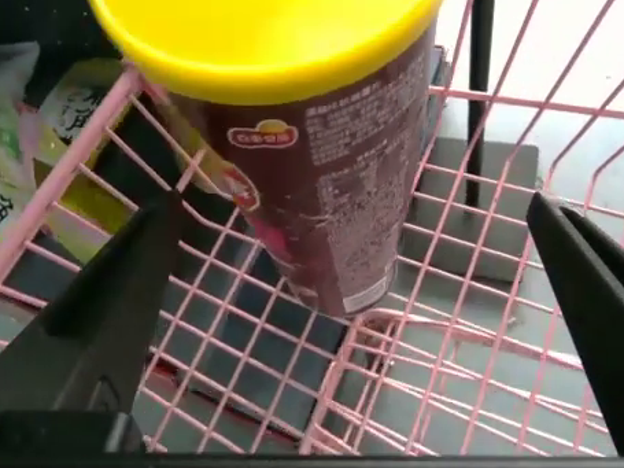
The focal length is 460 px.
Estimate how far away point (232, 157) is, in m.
0.100
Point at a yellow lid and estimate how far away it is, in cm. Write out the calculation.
Location: (240, 37)
Edges: (113, 39), (416, 39)
Apparent span = 416 - 113 = 303 px
Physical span: about 5.3 cm
Distance from the camera = focal length * physical span / apparent span = 460 * 5.3 / 303 = 8.0 cm
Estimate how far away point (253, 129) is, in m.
0.088
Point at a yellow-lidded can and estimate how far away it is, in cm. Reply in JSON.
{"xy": [285, 55], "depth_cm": 7.4}
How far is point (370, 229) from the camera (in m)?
0.150
